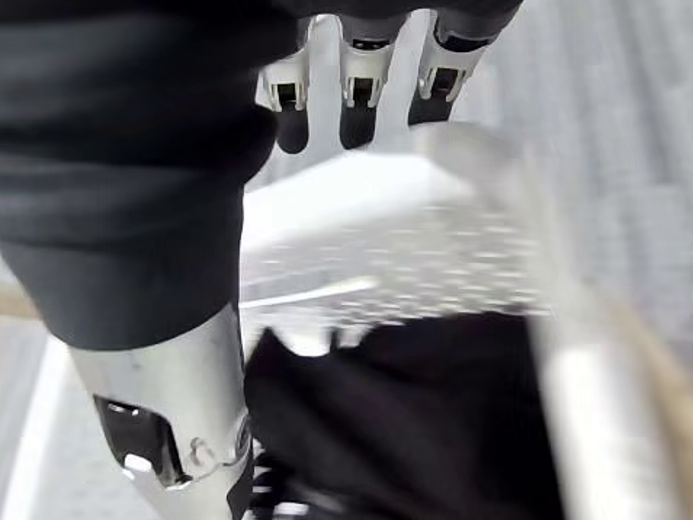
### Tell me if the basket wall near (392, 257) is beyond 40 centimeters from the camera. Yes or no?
No.

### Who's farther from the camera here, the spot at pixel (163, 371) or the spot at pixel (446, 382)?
spot at pixel (446, 382)

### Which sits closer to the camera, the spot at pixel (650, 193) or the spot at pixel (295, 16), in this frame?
spot at pixel (295, 16)

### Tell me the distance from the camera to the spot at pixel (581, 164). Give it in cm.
65.8

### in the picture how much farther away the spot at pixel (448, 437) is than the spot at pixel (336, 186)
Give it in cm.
5.5

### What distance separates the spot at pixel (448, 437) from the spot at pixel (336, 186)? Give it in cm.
11.9

